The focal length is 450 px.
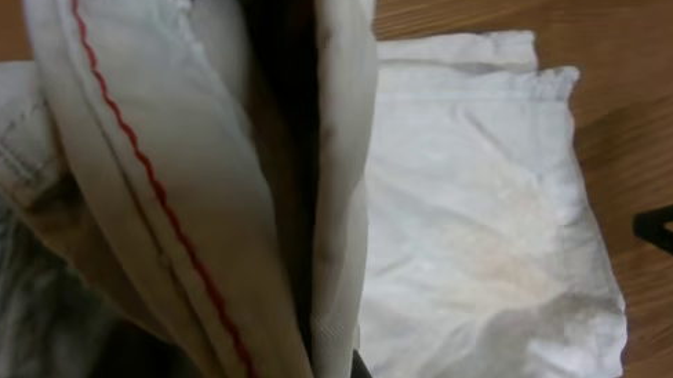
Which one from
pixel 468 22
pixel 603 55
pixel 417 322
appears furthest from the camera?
pixel 603 55

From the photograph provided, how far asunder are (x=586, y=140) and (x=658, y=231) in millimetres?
115

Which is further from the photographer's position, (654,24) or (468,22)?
(654,24)

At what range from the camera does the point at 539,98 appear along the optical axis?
385mm

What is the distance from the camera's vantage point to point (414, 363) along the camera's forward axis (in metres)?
0.340

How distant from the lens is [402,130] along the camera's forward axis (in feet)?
1.153

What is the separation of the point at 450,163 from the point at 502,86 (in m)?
0.080

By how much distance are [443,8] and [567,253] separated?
0.223 metres

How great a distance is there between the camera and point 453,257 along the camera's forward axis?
35.4 cm

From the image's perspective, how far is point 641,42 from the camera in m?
0.416

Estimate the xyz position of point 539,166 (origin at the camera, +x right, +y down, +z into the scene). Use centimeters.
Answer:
(16.5, -1.8, 38.0)

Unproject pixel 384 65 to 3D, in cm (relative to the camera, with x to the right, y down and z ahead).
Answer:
(3.5, -9.4, 35.2)

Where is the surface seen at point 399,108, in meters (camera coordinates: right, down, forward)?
(0.047, -0.062, 0.352)

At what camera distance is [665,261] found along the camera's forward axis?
1.330ft

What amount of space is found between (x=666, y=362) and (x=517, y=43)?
0.301 m

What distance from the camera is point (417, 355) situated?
341mm

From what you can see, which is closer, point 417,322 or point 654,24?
point 417,322

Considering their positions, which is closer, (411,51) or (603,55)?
(411,51)

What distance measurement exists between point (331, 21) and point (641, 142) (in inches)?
15.36

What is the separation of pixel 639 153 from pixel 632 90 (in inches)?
2.18

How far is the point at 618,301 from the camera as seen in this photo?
38.7 cm

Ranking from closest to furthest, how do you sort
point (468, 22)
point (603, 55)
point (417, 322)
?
point (417, 322) < point (468, 22) < point (603, 55)

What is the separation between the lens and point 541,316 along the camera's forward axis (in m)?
0.370
